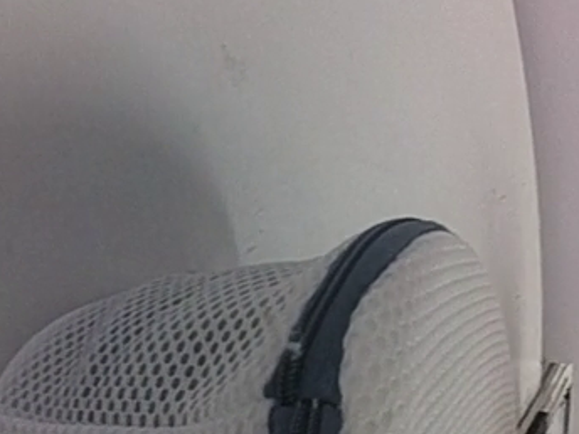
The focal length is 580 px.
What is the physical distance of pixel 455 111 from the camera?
1.507 ft

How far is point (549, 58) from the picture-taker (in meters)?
0.64

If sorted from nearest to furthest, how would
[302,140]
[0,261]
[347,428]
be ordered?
[347,428] → [0,261] → [302,140]

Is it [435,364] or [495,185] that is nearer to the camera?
[435,364]

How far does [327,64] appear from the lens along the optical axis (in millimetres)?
322

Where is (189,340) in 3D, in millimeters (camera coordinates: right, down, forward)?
(-22, 28, 126)

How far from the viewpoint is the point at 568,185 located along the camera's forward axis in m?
0.66

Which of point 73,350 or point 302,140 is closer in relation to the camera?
point 73,350

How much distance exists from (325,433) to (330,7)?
0.943 feet

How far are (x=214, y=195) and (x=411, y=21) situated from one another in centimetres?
23.7

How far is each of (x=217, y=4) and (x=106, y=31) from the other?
65 mm

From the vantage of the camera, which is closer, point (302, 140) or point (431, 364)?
point (431, 364)

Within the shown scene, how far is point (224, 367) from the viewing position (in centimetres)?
11.0

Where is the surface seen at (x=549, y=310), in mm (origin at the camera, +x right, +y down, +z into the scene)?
(351, 118, 714)

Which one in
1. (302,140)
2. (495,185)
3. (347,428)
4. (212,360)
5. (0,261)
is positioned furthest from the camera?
(495,185)

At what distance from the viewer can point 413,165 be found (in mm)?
399

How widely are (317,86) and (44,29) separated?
0.16m

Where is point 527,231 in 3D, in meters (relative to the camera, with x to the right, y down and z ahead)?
(0.270, 0.012, 0.618)

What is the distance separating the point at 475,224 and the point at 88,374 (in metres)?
0.41

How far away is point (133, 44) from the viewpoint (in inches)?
8.72

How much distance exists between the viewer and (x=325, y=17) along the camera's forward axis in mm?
322

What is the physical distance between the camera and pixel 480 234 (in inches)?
19.64

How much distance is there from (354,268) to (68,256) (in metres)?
0.13
